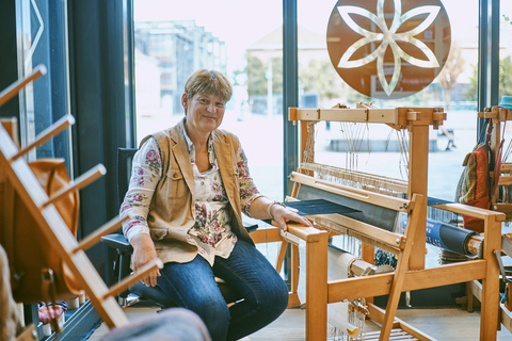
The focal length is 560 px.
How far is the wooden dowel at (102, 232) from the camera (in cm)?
105.1
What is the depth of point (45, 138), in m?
1.06
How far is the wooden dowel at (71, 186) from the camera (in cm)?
104.2
